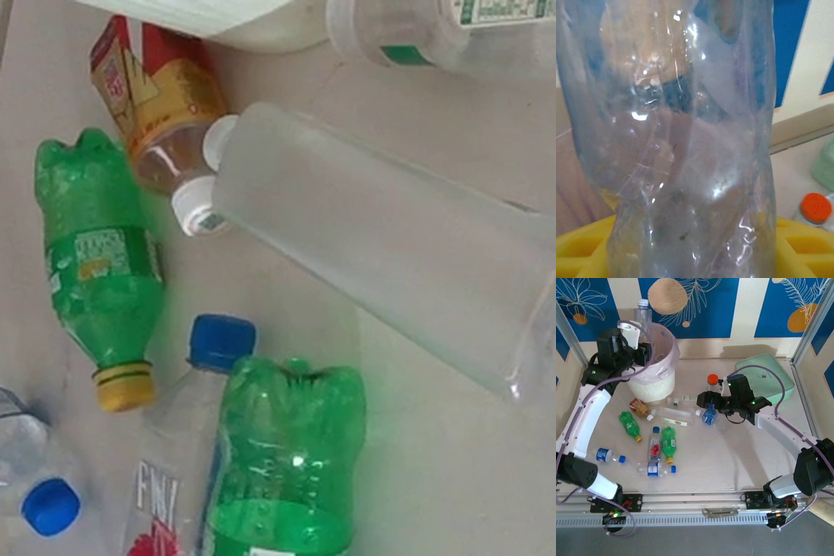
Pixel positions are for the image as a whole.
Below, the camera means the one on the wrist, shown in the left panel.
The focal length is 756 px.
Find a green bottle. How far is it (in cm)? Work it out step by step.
Location: (277, 518)
Opposite edges: (208, 514), (350, 530)
Size in the image = √((350 − 208)² + (530 − 514)²) = 143 px
True size ≈ 5.8 cm
Distance = focal length × true size / size in the image = 756 × 5.8 / 143 = 30.7 cm
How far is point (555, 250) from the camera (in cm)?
23.3
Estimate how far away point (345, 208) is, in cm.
28.1
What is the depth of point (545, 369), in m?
0.230
